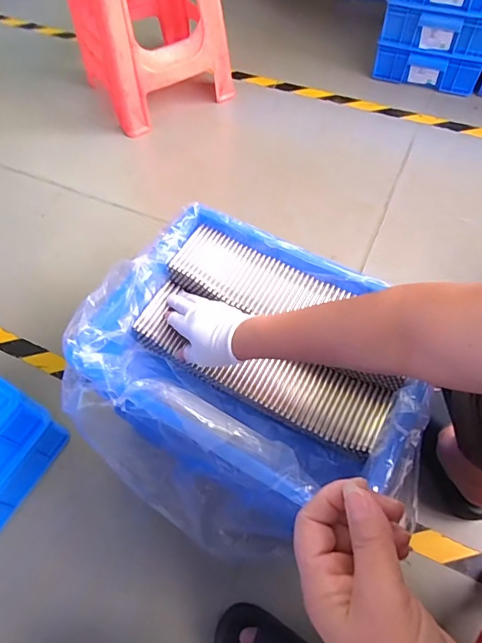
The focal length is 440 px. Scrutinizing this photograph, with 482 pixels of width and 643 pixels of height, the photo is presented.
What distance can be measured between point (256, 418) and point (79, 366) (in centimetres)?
24.3

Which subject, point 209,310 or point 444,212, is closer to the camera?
point 209,310

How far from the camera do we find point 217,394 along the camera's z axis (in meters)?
0.630

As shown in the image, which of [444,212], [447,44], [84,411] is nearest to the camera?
[84,411]

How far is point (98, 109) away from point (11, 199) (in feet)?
1.356

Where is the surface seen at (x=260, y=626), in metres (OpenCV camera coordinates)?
(0.028, 0.431, 0.618)

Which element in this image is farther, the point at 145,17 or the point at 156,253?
the point at 145,17

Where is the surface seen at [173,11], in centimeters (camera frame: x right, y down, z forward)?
(-19.1, -88.2, 124.1)

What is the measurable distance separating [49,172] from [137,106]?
0.944 feet

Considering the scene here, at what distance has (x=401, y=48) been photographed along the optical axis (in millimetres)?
1189

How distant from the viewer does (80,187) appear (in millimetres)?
1119

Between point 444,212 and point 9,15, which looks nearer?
point 444,212

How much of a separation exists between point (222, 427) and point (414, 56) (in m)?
1.203

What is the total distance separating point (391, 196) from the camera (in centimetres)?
106.9

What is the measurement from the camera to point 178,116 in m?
1.218

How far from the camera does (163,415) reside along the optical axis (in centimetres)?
50.5

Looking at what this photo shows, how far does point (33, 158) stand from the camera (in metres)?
1.162

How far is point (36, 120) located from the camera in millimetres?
1218

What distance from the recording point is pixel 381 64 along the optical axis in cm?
123.9

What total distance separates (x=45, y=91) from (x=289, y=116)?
0.697 m

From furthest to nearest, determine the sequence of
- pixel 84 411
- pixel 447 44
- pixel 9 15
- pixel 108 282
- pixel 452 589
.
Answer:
pixel 9 15
pixel 447 44
pixel 452 589
pixel 108 282
pixel 84 411

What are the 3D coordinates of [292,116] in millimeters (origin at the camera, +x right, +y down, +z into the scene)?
(139, -559, 1190)

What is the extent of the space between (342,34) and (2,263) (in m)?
1.375
